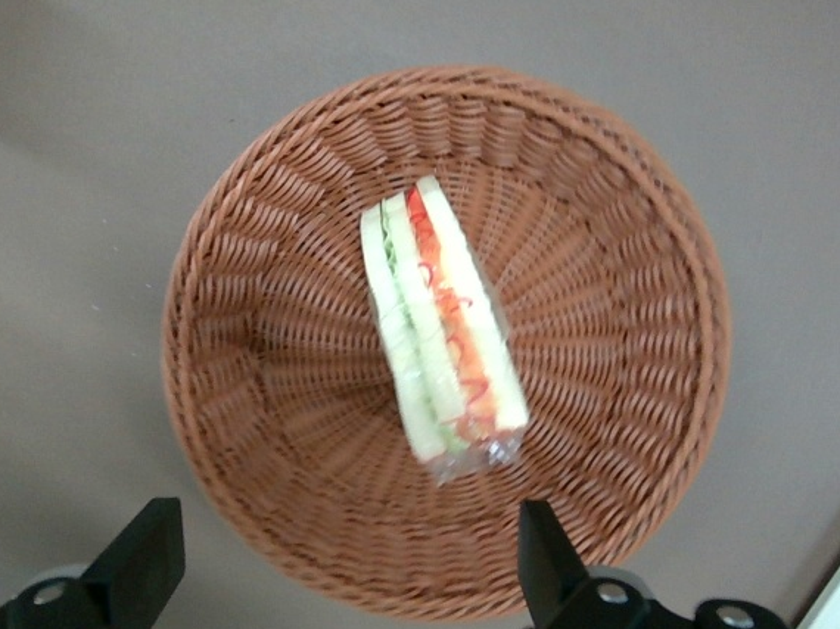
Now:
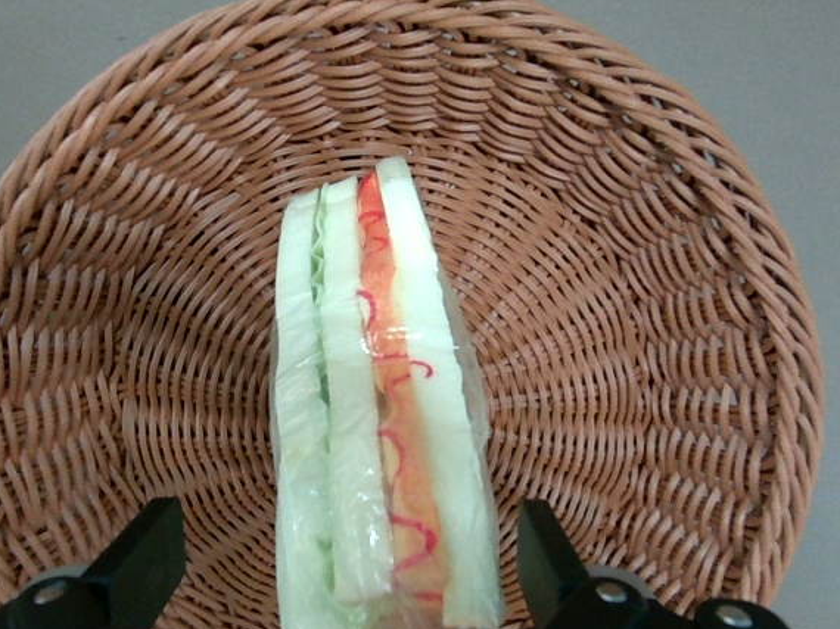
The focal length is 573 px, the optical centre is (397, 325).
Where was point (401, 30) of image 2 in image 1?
[424, 98]
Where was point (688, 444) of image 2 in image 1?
[651, 342]
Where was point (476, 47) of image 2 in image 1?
[472, 102]
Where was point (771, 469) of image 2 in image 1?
[700, 348]
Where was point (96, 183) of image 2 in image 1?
[242, 220]
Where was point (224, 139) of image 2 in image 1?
[314, 179]
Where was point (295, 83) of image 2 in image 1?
[358, 138]
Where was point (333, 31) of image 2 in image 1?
[381, 105]
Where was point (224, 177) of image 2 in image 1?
[314, 204]
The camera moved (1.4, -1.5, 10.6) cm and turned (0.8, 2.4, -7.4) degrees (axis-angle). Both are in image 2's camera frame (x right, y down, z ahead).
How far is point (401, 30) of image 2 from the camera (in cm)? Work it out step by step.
Match in image 1: (424, 98)
Lens distortion: small
With the camera's turn undone = (424, 98) rotated by (-0.8, -2.4, 7.4) degrees = (428, 111)
Disparity in y = 111 − 30 = 81 px
Pixels from centre = 111 − 325 = -214 px
Depth = (focal length × move down − pixels from centre × move ahead) ÷ disparity = (573 × (-1.5) − (-214) × 10.6) ÷ 81 = (-859.5 − (-2268.4)) ÷ 81 = 1408.9 ÷ 81 = 17.4 cm
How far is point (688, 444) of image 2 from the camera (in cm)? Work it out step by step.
Match in image 1: (651, 342)
Lens distortion: small
With the camera's turn undone = (651, 342) rotated by (-0.8, -2.4, 7.4) degrees = (618, 380)
Disparity in x = 618 − 688 = -70 px
Pixels from centre = 618 − 397 = 221 px
Depth = (focal length × move right − pixels from centre × move ahead) ÷ disparity = (573 × 1.4 − 221 × 10.6) ÷ (-70) = (802.2 − 2342.6) ÷ (-70) = -1540.4 ÷ (-70) = 22.0 cm
